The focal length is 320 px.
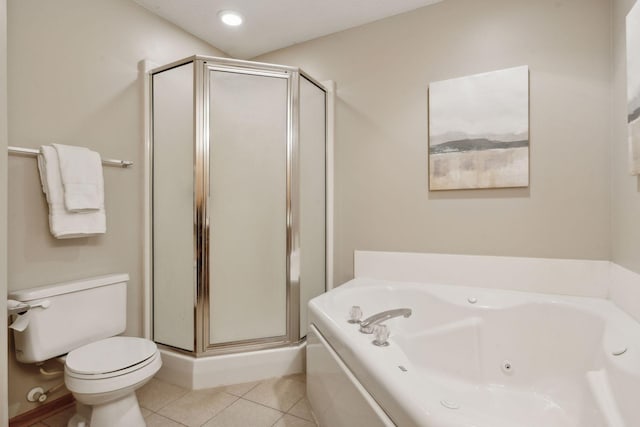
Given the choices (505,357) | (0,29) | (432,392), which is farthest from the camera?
(505,357)

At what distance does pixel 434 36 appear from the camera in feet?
7.11

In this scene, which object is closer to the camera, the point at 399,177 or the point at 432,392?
the point at 432,392

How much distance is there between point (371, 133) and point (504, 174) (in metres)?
0.94

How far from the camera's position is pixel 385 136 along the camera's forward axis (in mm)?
2334

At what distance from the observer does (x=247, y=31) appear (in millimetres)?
2514

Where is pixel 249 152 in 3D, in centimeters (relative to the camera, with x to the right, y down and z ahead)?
(-47, -41, 212)

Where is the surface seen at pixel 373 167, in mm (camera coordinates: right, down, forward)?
(401, -345, 2377)

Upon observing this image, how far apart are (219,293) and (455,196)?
169 centimetres

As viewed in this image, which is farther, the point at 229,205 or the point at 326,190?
the point at 326,190

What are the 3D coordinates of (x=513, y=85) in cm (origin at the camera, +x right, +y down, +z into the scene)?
(117, -77, 192)

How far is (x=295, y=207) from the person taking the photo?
220 cm

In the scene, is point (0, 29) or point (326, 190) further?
point (326, 190)

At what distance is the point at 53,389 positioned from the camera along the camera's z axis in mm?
1729

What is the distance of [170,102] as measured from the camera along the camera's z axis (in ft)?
6.97

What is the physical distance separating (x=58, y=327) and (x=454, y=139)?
2.50 m

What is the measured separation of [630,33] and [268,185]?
1978 mm

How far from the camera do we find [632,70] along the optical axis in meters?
1.38

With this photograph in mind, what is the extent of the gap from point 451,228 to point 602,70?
3.88ft

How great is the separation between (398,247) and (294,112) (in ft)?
3.95

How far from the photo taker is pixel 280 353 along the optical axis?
2131mm

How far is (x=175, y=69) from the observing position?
2.10 meters

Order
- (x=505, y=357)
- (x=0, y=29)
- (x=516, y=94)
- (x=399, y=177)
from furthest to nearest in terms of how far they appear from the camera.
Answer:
1. (x=399, y=177)
2. (x=516, y=94)
3. (x=505, y=357)
4. (x=0, y=29)
